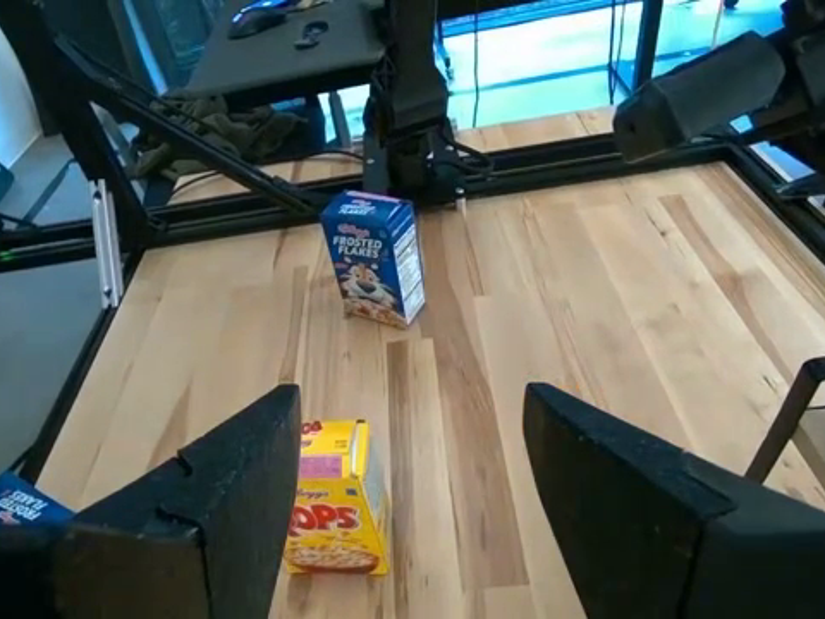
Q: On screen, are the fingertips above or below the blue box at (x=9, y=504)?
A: above
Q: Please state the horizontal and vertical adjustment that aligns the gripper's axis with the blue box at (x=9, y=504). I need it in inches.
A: 8.7 inches left, 6.5 inches down
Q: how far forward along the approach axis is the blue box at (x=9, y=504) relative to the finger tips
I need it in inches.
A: 6.5 inches
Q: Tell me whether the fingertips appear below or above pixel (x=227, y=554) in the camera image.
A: above
